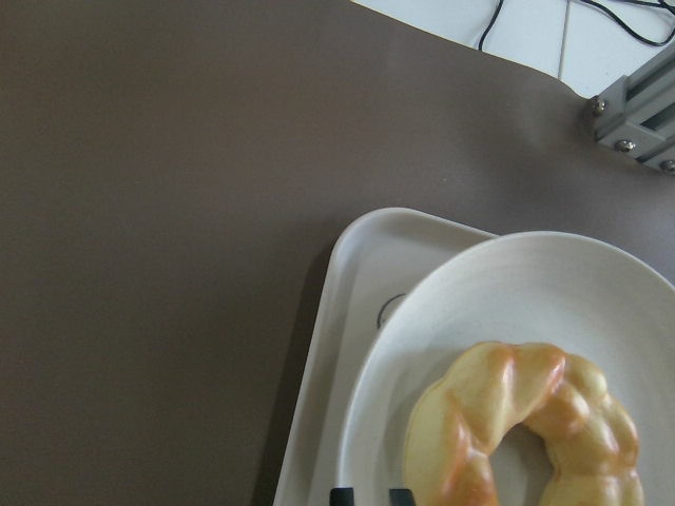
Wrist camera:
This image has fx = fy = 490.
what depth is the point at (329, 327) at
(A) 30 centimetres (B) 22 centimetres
(B) 22 centimetres
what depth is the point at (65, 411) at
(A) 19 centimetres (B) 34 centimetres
(A) 19 centimetres
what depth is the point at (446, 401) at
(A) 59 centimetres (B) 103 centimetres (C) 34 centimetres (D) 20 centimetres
(D) 20 centimetres
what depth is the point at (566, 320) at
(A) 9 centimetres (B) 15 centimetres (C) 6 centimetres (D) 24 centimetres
(D) 24 centimetres
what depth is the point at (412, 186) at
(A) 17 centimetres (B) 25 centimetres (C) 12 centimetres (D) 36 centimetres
(B) 25 centimetres
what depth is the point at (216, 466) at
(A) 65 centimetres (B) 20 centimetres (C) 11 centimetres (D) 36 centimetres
(B) 20 centimetres
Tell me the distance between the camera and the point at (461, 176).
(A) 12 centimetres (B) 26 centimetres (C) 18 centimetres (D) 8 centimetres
(B) 26 centimetres
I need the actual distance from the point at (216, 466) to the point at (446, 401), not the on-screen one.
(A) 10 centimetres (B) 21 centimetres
(A) 10 centimetres
